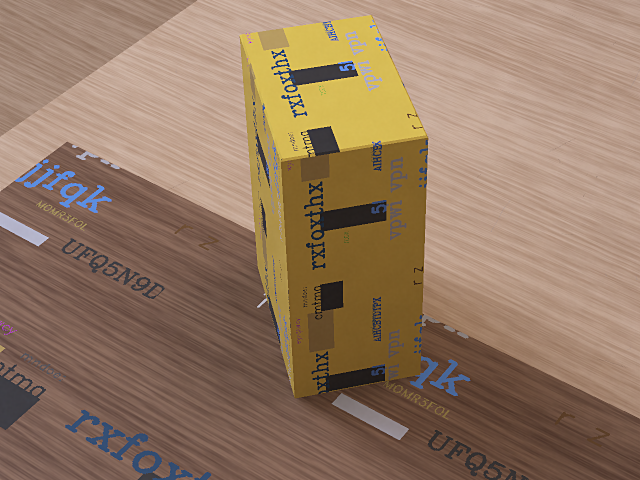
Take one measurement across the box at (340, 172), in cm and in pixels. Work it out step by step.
Real span ≈ 17.3 cm
Opposite edges: (328, 21), (357, 386)
Apparent span = sqrt((357 - 328)^2 + (386 - 21)^2) = 366 px
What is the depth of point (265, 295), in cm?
71.4
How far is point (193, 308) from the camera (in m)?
0.71
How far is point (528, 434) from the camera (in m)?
0.64
